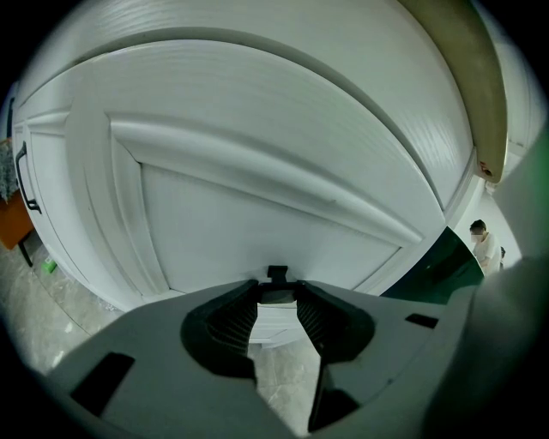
1. Measure the surface at column 275, row 188 to the surface at column 301, row 262, straight line. Report lengths in centimetres. No need to be exact.
7cm
2. Measure the surface at column 322, row 117 to the surface at column 319, row 246, straight line. Report lengths in centimetres. No need to be exact.
8cm
3. Measure the surface at column 314, row 219 to the surface at column 246, row 272, straight line. Report lengths in centimetres. No need to be exact.
7cm
4. Which one's further back, the surface at column 275, row 188 or the surface at column 319, row 246?
the surface at column 319, row 246
5. The surface at column 180, row 234 is it farther from camera than the surface at column 246, row 272? Answer yes or no.
no
6. Is the surface at column 322, row 117 further back in the scene than the surface at column 301, row 262? Answer yes or no.
no
7. what depth is the surface at column 314, row 219 at
Report lengths in centimetres. No need to be exact.
8cm
